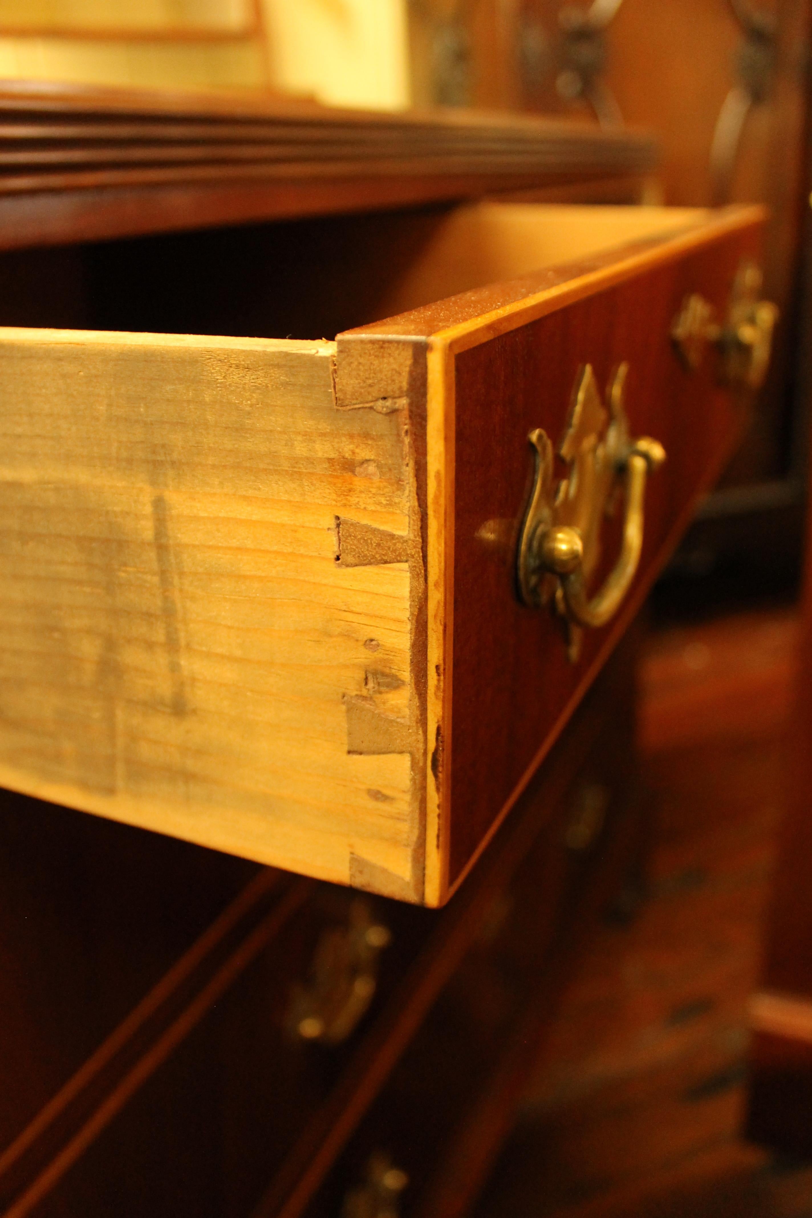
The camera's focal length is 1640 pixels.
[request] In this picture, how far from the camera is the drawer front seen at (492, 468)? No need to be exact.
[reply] 38 centimetres
